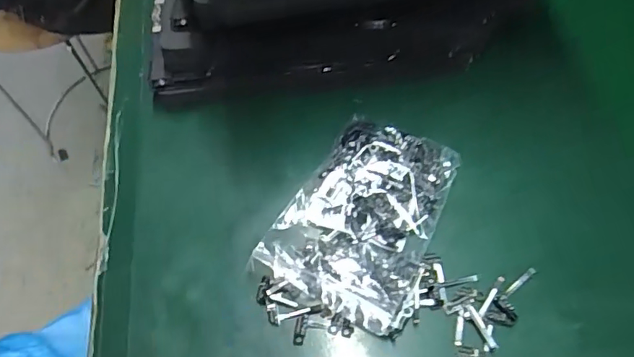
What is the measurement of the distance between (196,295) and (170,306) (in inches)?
0.70

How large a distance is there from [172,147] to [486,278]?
0.24 metres

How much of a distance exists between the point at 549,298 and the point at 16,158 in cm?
123.4

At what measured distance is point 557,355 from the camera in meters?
0.32

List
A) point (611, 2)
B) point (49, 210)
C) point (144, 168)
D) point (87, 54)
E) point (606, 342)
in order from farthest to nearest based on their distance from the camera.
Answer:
point (87, 54)
point (49, 210)
point (611, 2)
point (144, 168)
point (606, 342)

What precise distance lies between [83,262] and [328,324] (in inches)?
40.11

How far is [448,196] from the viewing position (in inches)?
14.44

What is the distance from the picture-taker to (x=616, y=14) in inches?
17.96

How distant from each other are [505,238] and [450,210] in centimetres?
4.1

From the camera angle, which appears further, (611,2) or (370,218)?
(611,2)

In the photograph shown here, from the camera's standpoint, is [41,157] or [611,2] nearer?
[611,2]

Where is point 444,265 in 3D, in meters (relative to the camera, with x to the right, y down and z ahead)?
(0.084, 0.057, 0.345)

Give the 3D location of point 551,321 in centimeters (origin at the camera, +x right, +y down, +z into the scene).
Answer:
(14.7, 8.9, 32.7)

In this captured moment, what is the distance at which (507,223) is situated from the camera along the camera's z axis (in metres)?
0.36

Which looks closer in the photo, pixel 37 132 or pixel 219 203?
pixel 219 203

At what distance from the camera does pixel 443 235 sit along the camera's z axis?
1.159 feet

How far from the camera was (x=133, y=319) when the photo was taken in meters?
0.34

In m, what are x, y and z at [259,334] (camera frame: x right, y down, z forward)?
(-0.036, 0.098, 0.328)

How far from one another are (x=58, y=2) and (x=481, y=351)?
0.74 meters

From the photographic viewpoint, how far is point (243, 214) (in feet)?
1.19

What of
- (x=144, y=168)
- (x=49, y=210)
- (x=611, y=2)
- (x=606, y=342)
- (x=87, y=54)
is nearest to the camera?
(x=606, y=342)

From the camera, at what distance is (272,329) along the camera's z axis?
0.33m

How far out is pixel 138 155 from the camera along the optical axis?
395 millimetres
